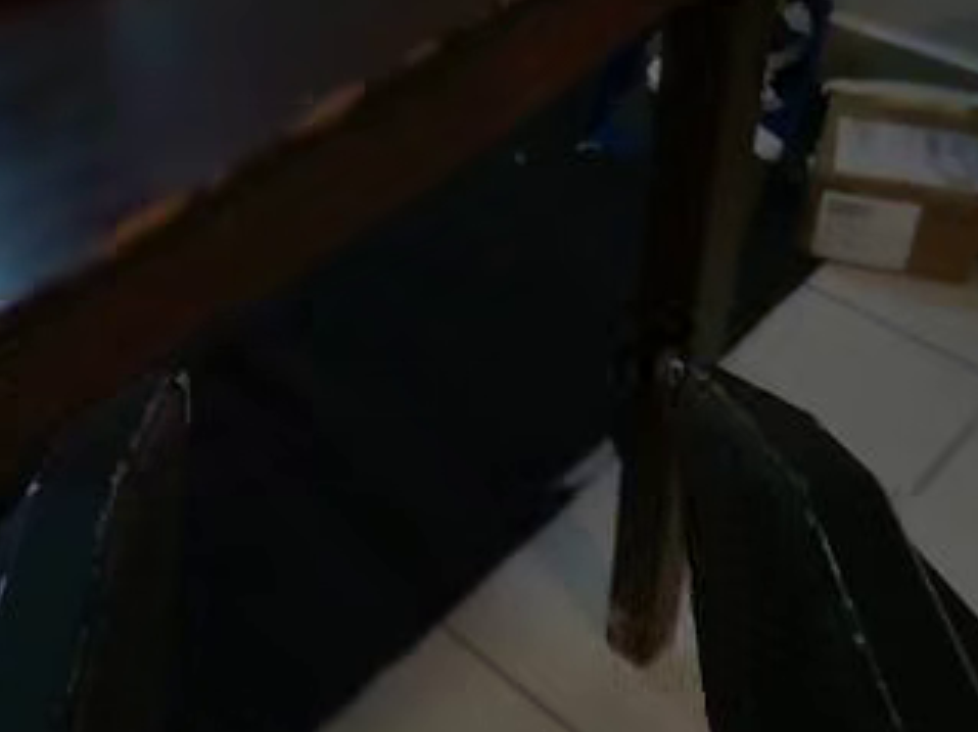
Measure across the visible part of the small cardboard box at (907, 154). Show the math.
Physical span ~ 19.0 cm
Edge pixels: (890, 272), (918, 87)
Span in the image = sqrt((918 - 890)**2 + (272 - 87)**2) = 187 px
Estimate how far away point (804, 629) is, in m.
0.080
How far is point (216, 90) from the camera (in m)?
0.389
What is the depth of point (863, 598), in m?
0.076
